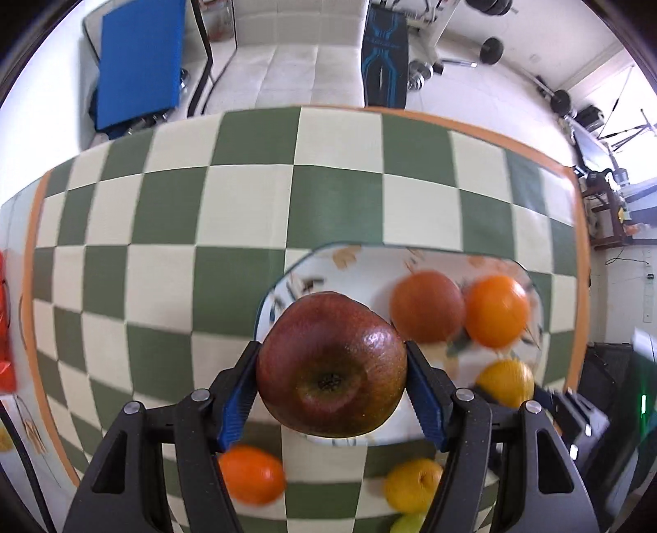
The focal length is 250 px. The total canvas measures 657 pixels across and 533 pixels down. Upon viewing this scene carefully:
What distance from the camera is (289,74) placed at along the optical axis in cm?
51.1

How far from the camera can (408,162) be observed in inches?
8.25

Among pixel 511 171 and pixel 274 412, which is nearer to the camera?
pixel 274 412

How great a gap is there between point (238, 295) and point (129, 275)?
0.117 meters

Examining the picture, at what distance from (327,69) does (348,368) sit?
0.750m

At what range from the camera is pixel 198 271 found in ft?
0.620

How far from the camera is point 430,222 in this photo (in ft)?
0.685

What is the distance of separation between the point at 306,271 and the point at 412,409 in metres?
0.147

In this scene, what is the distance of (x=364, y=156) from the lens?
0.675 feet

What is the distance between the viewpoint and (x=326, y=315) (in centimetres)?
9.1

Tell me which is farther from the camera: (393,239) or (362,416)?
(393,239)

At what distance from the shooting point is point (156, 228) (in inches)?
7.33

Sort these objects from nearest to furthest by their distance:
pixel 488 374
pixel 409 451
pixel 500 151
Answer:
pixel 488 374, pixel 409 451, pixel 500 151

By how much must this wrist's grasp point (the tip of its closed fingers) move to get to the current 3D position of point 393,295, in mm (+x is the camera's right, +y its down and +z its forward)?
(43, -24, 35)

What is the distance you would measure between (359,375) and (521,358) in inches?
8.77

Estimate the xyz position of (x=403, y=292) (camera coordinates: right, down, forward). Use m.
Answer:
(0.047, 0.009, 0.157)

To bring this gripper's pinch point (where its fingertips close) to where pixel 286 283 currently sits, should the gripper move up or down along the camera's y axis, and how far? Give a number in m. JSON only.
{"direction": "up", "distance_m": 0.031}

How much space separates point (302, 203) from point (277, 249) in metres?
0.043

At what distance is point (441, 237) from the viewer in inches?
8.24

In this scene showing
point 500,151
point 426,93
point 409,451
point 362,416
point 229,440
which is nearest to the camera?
point 229,440

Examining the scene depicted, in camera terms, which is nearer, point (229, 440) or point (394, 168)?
point (229, 440)

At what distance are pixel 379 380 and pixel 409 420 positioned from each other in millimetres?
135

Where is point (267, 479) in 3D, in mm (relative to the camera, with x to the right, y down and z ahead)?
(-50, 160, 148)

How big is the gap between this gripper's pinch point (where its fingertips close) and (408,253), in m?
0.093

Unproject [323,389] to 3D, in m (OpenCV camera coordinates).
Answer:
(-0.003, 0.041, 0.088)

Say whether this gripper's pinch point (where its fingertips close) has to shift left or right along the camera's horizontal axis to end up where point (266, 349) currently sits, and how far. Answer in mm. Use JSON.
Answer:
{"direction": "left", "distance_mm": 25}

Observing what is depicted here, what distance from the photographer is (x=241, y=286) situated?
19.2cm
